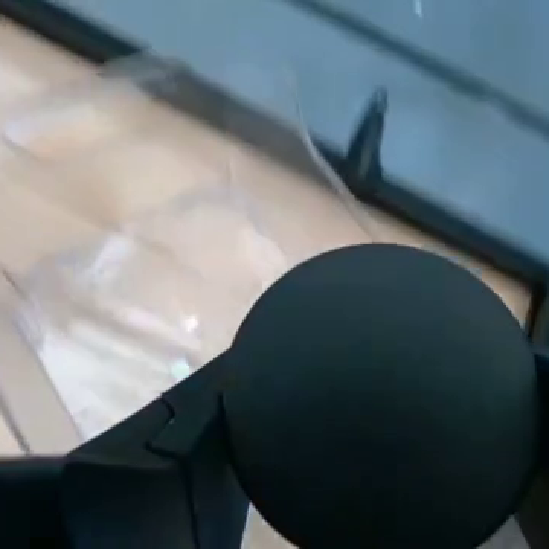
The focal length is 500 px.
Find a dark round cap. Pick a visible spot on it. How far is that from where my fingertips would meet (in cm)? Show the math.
Where the fingertips would meet: at (369, 358), depth ≈ 10.9 cm
Dark round cap: at (382, 389), depth ≈ 6.9 cm
Forward = object depth − fingertip depth = 6.9 − 10.9 = -4.0 cm
Right of the fingertips ≈ -0.2 cm
Down from the fingertips ≈ -0.2 cm
Total distance = √(forward² + right² + down²) = √((-4.0)² + (-0.2)² + (-0.2)²) = 4.0 cm
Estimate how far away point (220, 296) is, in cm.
29.3
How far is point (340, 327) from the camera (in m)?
0.073
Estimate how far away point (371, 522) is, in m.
0.066
